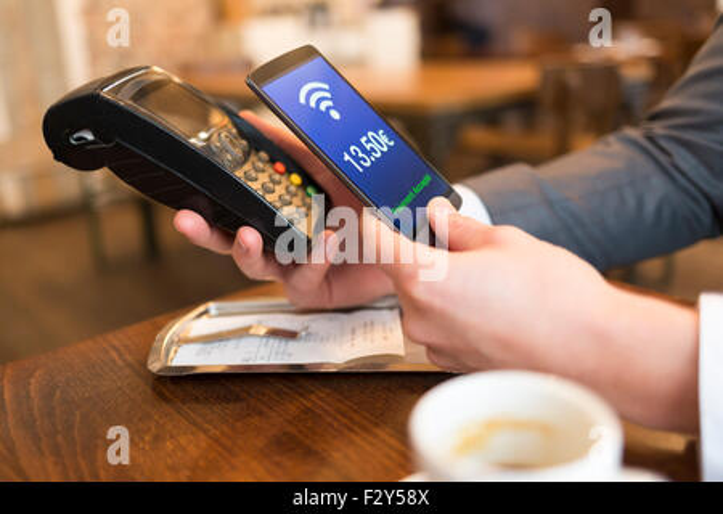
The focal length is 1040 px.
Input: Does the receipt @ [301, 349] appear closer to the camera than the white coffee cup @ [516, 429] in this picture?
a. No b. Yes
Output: a
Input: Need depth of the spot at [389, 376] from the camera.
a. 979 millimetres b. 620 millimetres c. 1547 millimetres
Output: b
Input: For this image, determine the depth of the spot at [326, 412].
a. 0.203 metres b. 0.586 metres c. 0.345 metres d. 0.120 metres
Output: b
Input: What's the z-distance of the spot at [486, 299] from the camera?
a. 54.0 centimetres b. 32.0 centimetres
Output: a
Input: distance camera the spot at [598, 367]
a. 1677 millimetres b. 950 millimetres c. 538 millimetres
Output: c
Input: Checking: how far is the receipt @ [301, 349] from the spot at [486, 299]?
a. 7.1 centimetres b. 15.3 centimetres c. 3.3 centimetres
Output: b
